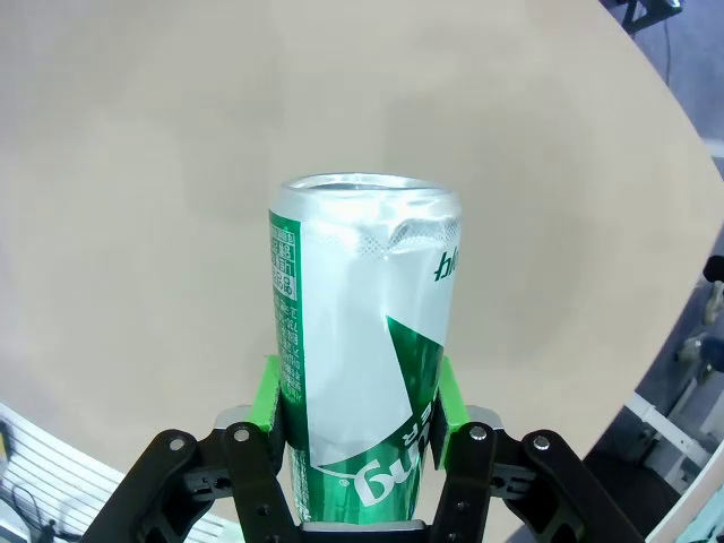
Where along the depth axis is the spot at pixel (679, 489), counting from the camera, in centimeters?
164.3 cm
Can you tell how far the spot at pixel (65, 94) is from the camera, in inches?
8.4 in
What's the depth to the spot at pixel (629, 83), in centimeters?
28.2 cm
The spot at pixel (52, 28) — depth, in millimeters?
194 mm
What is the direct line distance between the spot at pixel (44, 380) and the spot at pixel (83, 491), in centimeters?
33.3 cm
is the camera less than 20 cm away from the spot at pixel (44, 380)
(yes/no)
no
